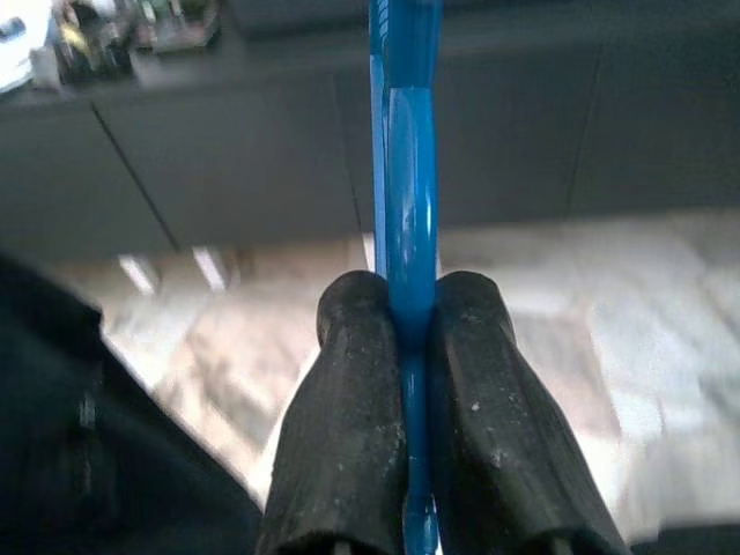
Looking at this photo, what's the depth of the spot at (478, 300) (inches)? Around 3.2 inches
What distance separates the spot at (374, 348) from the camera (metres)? Around 0.070 metres
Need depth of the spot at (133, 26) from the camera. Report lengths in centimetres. Around 80.4 centimetres
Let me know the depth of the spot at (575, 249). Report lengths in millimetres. Around 1069 millimetres
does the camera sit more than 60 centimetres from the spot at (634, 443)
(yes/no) Yes
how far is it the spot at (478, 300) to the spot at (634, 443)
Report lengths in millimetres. Around 853 millimetres
